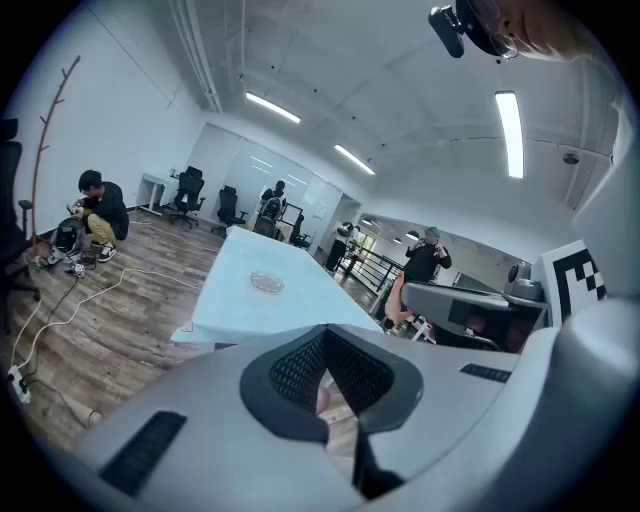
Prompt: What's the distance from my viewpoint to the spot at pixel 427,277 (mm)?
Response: 1755 millimetres.

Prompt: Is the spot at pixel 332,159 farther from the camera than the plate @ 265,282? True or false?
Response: True.

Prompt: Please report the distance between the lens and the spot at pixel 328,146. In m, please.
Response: 3.750 metres.

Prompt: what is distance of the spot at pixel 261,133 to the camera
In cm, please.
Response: 296.4 centimetres.

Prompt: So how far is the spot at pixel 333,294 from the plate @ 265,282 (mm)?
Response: 417 millimetres.

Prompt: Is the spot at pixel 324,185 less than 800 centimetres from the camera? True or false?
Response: True.

